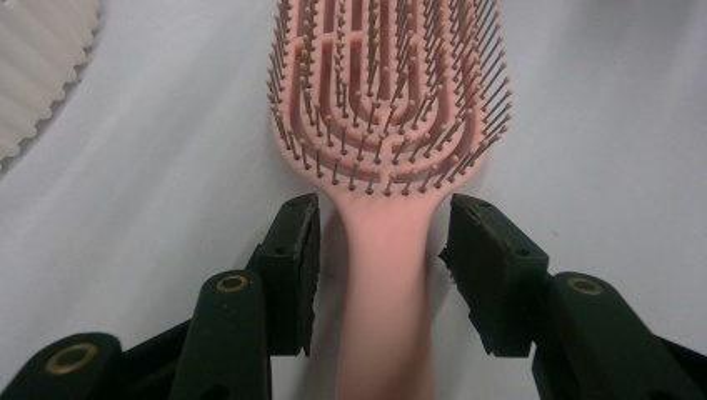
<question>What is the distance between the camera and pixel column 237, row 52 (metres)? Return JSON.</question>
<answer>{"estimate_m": 0.134}</answer>
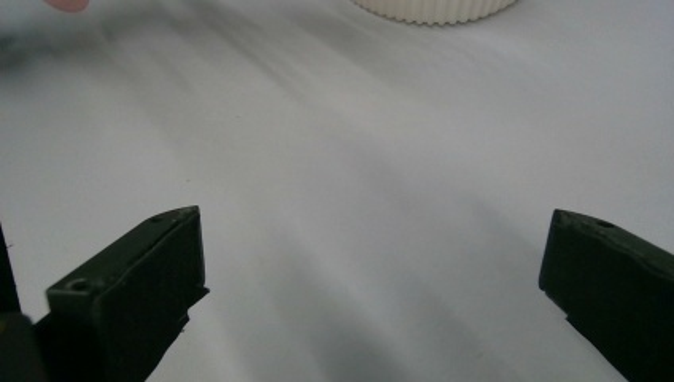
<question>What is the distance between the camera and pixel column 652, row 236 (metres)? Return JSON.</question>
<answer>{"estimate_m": 0.133}</answer>
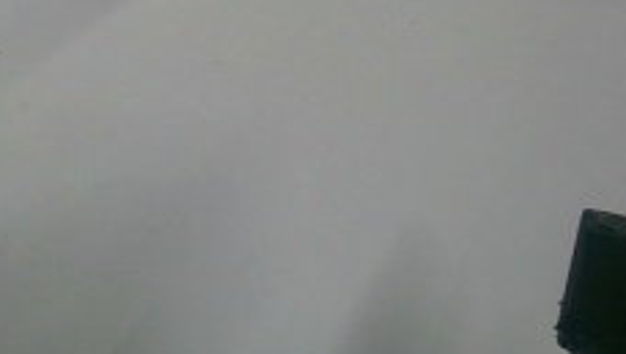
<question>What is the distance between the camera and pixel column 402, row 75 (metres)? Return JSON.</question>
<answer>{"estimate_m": 0.199}</answer>
